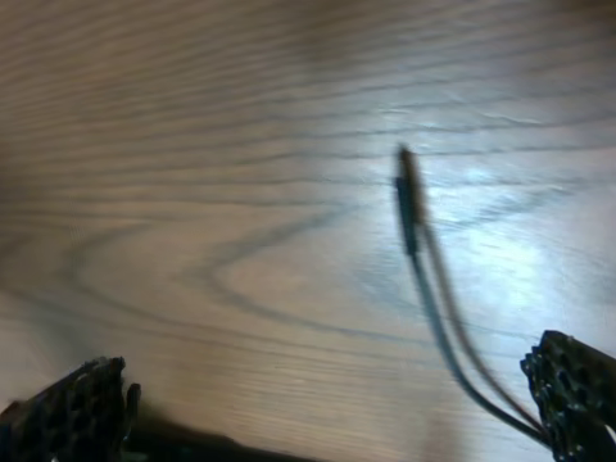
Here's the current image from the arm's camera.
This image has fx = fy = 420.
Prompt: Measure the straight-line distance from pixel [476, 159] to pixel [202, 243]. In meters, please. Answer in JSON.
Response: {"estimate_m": 0.137}

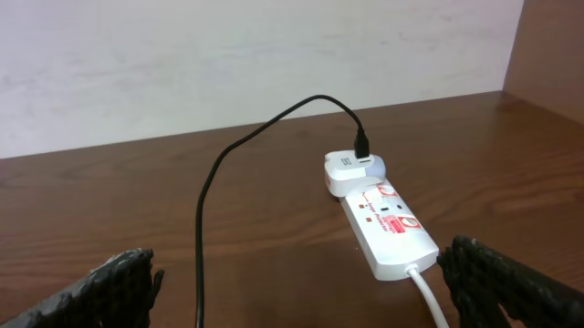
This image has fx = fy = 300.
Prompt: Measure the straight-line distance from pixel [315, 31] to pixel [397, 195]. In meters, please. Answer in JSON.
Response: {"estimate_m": 0.363}

